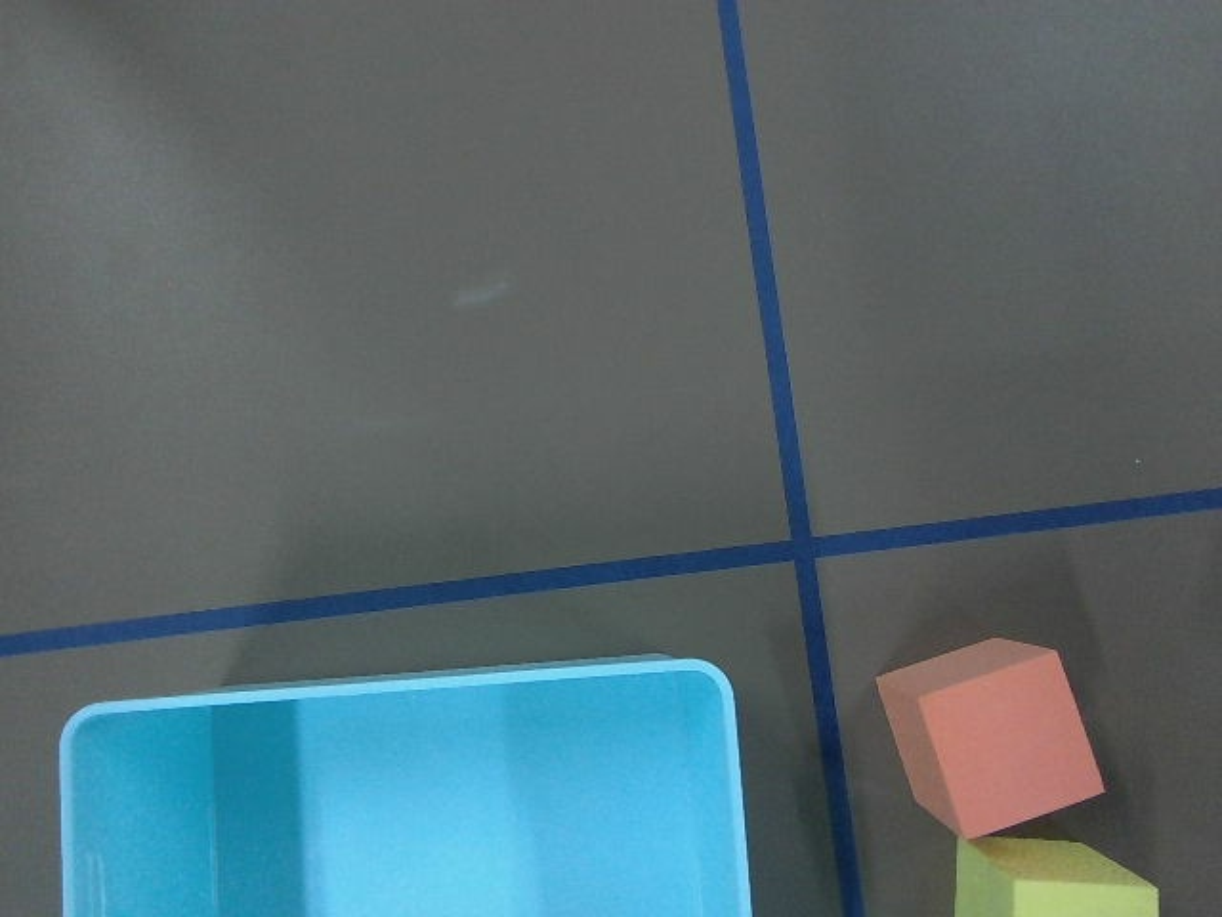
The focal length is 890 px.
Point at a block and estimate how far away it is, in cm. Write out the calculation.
Position in the image: (986, 721)
Endpoints: (903, 765), (1077, 707)
Apparent span = √((1077 - 903)² + (765 - 707)²) = 183 px
Real span ≈ 8.1 cm
Depth = focal length × real span / apparent span = 890 × 8.1 / 183 = 39.4 cm
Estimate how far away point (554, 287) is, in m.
0.437
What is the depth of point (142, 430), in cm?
42.8
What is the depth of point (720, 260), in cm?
44.0
